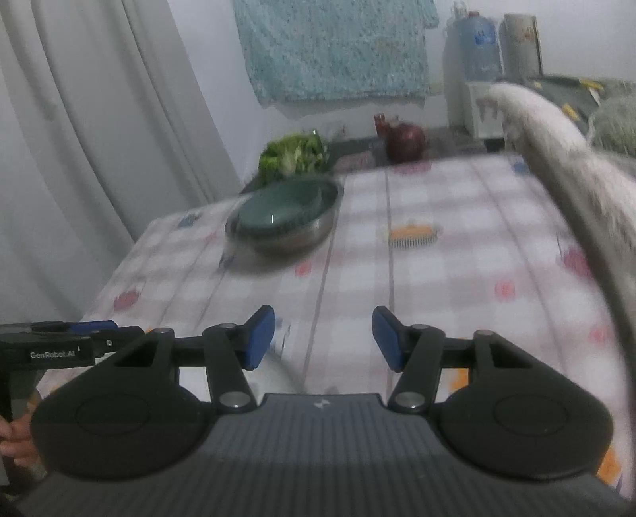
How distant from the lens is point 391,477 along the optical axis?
3.6 centimetres

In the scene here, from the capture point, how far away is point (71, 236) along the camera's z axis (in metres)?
0.962

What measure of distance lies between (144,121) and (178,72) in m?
0.347

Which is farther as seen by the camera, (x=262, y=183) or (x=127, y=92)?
(x=127, y=92)

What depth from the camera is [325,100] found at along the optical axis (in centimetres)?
190.2

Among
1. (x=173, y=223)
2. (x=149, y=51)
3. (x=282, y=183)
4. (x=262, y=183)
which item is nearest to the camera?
(x=282, y=183)

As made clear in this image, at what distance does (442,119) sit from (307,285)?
6.291ft

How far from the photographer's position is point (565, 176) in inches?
11.96

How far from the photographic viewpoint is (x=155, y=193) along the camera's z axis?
1444mm

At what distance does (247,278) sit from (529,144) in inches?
21.03

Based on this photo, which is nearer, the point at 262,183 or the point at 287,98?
the point at 262,183

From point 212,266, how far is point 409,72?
182.3 cm

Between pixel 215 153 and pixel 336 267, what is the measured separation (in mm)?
1613

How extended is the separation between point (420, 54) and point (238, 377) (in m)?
2.036

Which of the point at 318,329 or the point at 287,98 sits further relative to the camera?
the point at 287,98

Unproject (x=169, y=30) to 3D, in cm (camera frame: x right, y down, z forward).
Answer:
(-86.7, -121.2, 119.9)

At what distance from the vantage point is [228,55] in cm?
164.8

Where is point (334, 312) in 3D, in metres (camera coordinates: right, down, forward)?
(0.012, 0.068, 0.286)

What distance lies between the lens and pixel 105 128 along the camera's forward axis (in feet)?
3.613

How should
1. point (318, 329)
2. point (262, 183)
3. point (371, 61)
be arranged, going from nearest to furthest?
point (318, 329)
point (262, 183)
point (371, 61)

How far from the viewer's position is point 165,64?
133.2cm

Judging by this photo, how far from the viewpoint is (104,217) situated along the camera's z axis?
1124 millimetres

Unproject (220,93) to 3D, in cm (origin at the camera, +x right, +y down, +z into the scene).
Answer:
(-63.2, -93.0, 161.1)
